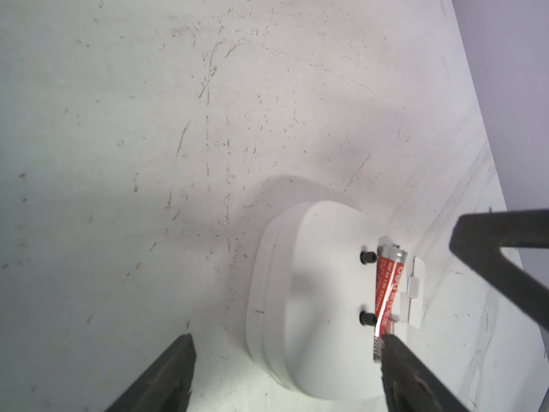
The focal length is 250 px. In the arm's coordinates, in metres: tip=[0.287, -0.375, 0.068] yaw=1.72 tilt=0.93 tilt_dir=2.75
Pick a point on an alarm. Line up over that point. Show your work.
Alarm: pixel (306, 297)
Where the gripper would land: (273, 343)
Gap right in the picture ≈ 0.014 m
Gap up in the picture ≈ 0.017 m
Picture right, in the arm's axes = (cos(yaw), sin(yaw)) = (cos(1.72), sin(1.72)) = (-0.149, 0.989)
Picture up, in the arm's axes = (-sin(yaw), cos(yaw)) = (-0.989, -0.149)
Move = gap right × picture right + gap up × picture up = 0.014 × (-0.149, 0.989) + 0.017 × (-0.989, -0.149) = (-0.019, 0.011) m
New position = tip + move = (0.287, -0.375) + (-0.019, 0.011) = (0.268, -0.364) m
Distance to move = √((-0.019)² + 0.011²) = 0.022 m
Already lined up (within 0.02 m)? 0.022 ≥ 0.02, so no
